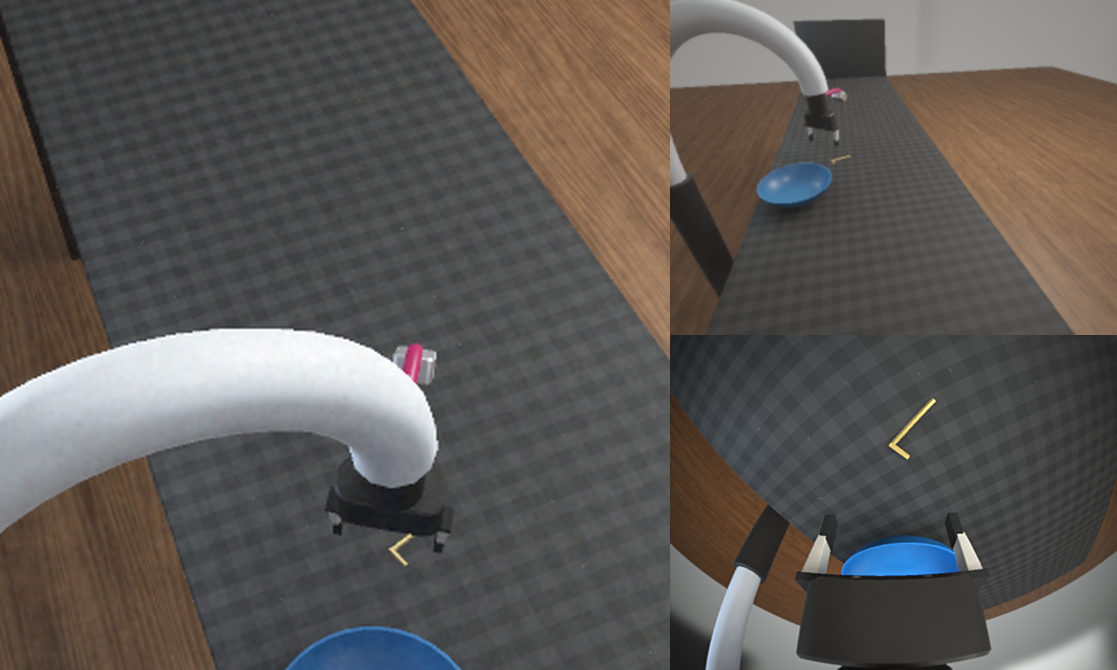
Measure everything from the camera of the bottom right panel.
- Say which is more distant from the camera: the bowl at column 901, row 557 or the hex key at column 908, row 427.
A. the hex key B. the bowl
- B. the bowl
- Find the distance between point column 744, row 455 and the camera.
A. 0.393m B. 0.179m C. 0.265m
- B. 0.179m
- Could you estimate how far point column 820, row 337 is from the camera?
A. 0.112m B. 0.163m C. 0.077m D. 0.052m
- A. 0.112m
- Depth check: is point column 1002, row 452 in front of point column 838, row 358 from the camera's point of view?
A. Yes B. No
- B. No
- What is the distance between the camera and point column 1015, row 427?
A. 0.163m B. 0.631m C. 0.320m
- A. 0.163m
- what is distance of point column 925, row 401 to the camera
A. 0.070m B. 0.153m C. 0.032m
- B. 0.153m
